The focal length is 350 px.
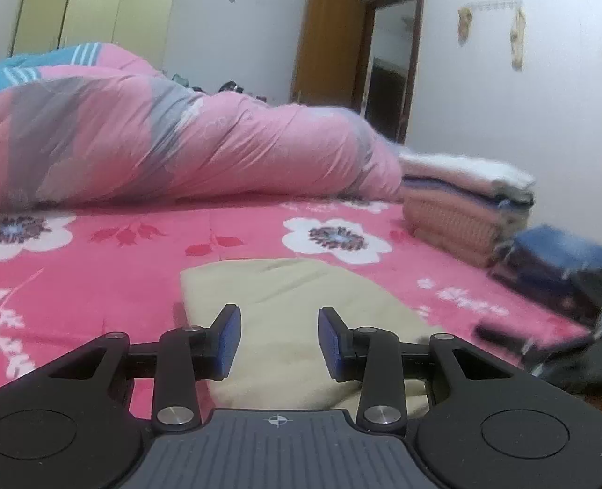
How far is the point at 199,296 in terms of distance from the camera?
30.4 cm

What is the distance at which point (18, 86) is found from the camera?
37.7 centimetres

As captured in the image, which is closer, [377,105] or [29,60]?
[29,60]

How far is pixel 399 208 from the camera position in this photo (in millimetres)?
1109

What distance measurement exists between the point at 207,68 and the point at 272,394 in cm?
258.4

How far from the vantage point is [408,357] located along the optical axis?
0.301ft

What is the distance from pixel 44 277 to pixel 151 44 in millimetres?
2032

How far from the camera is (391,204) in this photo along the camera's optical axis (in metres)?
1.124

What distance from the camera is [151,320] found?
12.45 inches

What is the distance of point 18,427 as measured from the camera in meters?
0.044

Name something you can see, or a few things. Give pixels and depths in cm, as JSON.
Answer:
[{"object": "pink quilt", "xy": [147, 139], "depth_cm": 58.0}, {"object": "bed", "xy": [91, 261], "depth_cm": 40.7}, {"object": "cream cloth", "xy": [301, 298], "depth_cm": 33.2}]

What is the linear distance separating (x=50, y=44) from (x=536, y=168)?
274.7 centimetres

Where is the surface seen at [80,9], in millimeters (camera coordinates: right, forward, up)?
(-1295, 1419, 1401)

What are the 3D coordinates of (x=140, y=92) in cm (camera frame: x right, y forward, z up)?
(-29.8, 56.2, 28.5)

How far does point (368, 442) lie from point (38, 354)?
11.11 inches

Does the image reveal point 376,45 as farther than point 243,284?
Yes

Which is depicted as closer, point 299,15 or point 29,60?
point 29,60

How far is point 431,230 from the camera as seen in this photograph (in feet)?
2.633
